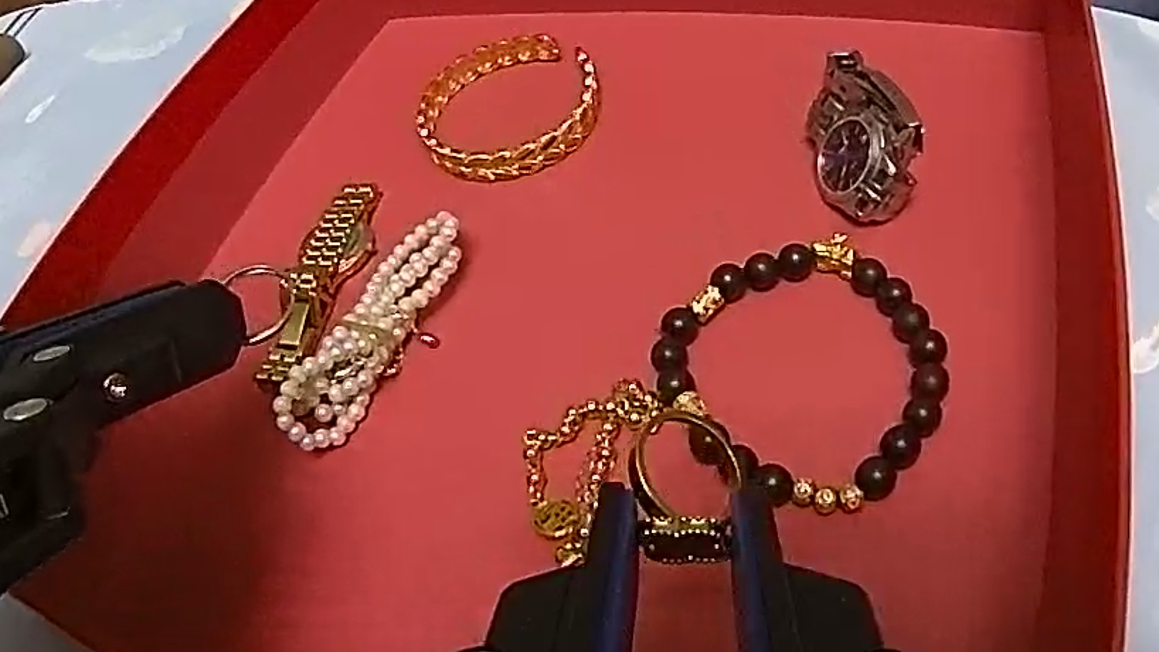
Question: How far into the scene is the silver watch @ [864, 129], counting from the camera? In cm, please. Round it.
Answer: 20 cm

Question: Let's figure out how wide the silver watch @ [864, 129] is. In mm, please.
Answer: 29 mm

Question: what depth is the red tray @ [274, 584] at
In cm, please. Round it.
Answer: 17 cm

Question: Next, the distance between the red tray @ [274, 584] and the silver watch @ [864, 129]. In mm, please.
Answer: 171 mm

